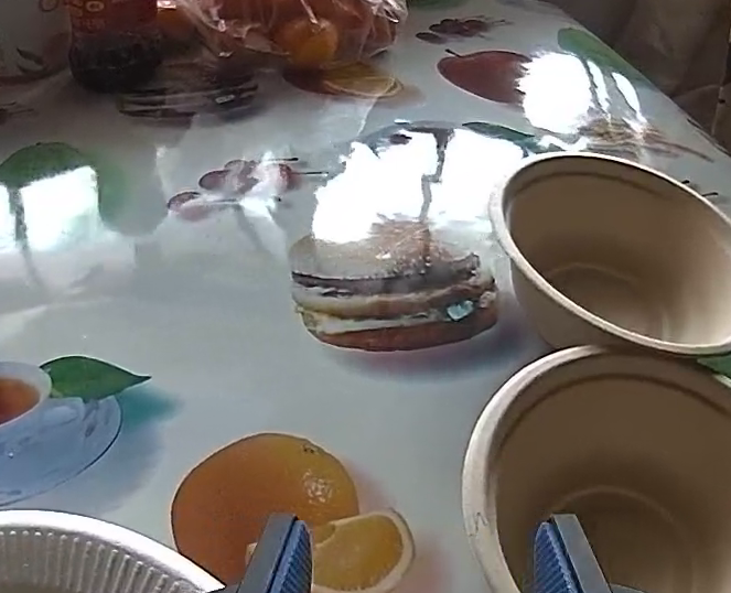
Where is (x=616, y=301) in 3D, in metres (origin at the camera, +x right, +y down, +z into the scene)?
(0.120, 0.001, 0.310)

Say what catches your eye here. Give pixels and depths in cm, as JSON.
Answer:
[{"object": "table", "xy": [224, 195], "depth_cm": 34.2}]

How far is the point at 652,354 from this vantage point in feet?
0.745

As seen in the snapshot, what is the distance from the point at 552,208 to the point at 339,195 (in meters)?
0.110

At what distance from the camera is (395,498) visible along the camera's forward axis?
0.752 ft

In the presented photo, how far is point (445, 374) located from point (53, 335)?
16.6 cm

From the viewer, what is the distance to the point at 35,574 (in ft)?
0.563

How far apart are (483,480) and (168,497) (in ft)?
0.357

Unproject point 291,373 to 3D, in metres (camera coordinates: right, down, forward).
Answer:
(-0.029, 0.030, 0.265)

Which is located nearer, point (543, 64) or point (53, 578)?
point (53, 578)

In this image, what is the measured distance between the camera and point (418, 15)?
22.03 inches

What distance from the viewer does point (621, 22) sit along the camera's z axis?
77.2 cm

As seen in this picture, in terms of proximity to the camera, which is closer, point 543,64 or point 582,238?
point 582,238

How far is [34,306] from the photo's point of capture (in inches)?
10.85

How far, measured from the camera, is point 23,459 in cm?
22.3

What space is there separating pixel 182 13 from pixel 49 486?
0.341 meters

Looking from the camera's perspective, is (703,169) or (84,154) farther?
(703,169)

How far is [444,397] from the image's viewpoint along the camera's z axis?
0.866 ft
